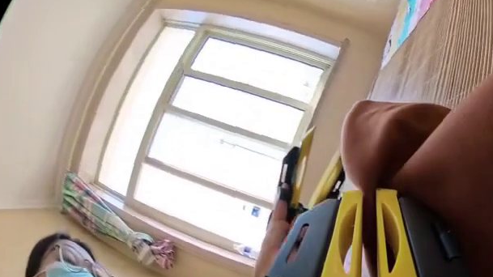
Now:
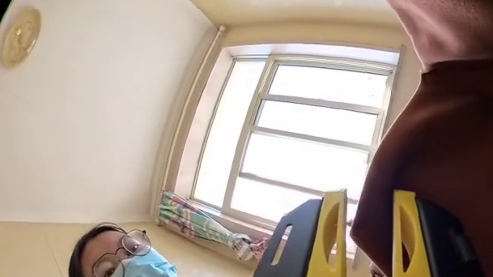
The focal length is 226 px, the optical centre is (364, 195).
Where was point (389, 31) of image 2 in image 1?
[335, 21]
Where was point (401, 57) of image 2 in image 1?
[342, 52]
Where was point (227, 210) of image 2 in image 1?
[131, 201]
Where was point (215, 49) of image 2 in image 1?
[148, 8]
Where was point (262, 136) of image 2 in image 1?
[176, 118]
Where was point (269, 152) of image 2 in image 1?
[181, 138]
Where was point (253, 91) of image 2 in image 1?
[176, 63]
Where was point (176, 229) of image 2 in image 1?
[78, 220]
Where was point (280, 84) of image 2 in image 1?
[205, 60]
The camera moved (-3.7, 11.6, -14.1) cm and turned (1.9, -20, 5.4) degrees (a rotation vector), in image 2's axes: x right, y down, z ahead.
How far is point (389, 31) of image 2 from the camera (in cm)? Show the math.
In image 1: (335, 21)
Lens distortion: too large to triangulate
Depth by eye ≈ 177.6 cm
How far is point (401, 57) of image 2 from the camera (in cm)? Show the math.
In image 1: (342, 52)
Lens distortion: too large to triangulate
Depth by eye ≈ 175.8 cm
